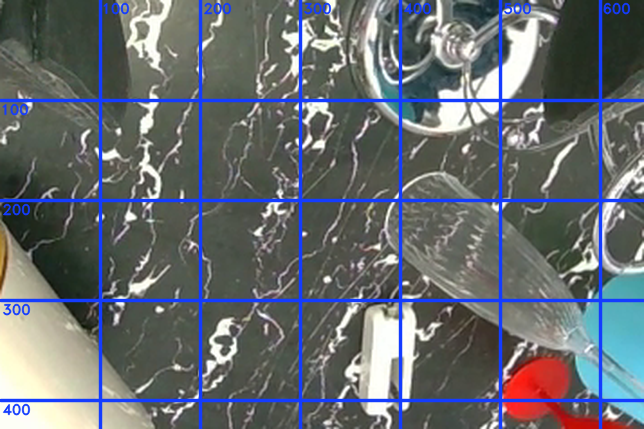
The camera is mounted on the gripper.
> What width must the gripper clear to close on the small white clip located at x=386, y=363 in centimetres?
4.6 cm
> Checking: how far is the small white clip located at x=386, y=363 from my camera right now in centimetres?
59.6 cm
